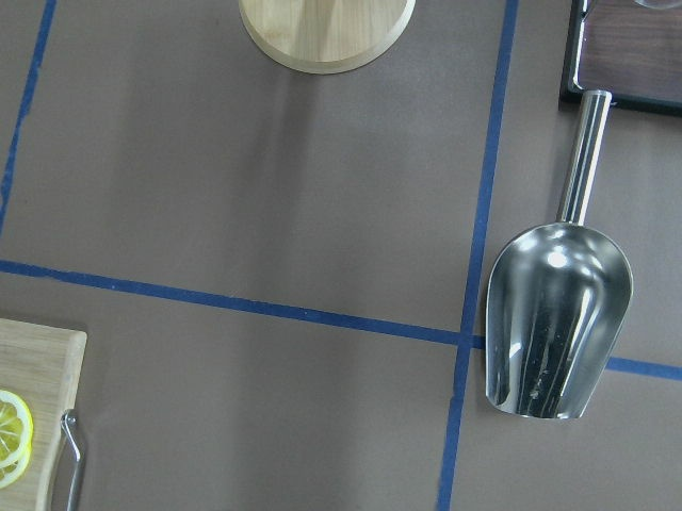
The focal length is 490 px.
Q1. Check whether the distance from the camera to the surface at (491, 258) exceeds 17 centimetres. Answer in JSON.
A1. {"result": true}

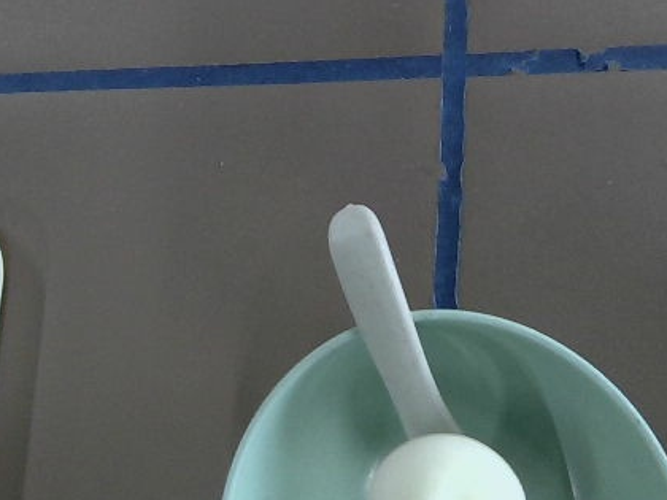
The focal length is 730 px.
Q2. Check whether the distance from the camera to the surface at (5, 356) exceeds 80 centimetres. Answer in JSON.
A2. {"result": false}

